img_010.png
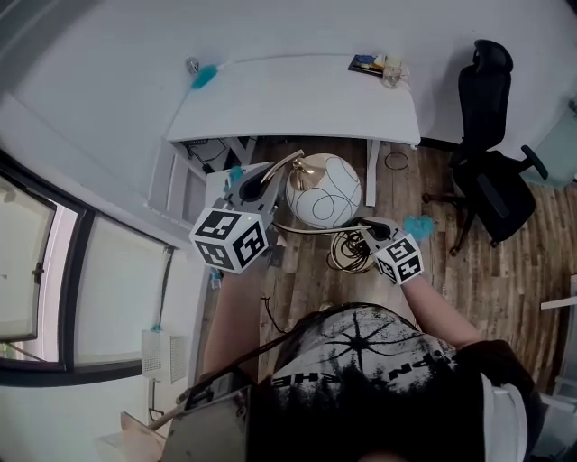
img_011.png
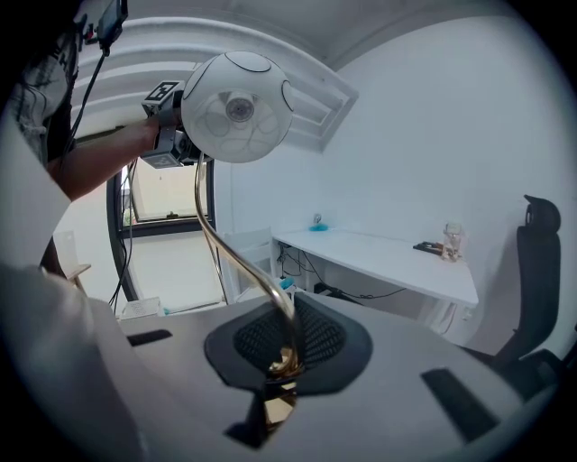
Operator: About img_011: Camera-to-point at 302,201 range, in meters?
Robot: About 1.3m.
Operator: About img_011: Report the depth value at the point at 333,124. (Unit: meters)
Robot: About 1.1m.
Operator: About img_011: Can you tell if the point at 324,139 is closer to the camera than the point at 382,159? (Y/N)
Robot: N.
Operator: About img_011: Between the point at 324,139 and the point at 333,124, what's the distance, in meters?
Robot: About 0.2m.
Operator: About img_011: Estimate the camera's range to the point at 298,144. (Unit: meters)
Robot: About 1.2m.
